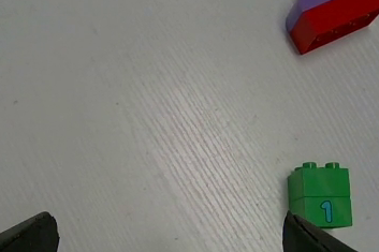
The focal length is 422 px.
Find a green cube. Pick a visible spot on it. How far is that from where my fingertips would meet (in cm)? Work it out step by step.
Where the fingertips would meet: pixel (169, 223), depth ≈ 14.9 cm
Green cube: pixel (321, 195), depth ≈ 27.2 cm
Ahead = object depth − fingertip depth = 27.2 − 14.9 = 12.3 cm
Right of the fingertips ≈ 9.3 cm
Down from the fingertips ≈ -0.4 cm
Total distance = √(ahead² + right² + down²) = √(12.3² + 9.3² + (-0.4)²) = 15.4 cm
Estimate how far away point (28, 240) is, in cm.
12.3
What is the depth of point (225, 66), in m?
0.32
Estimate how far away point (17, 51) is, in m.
0.31
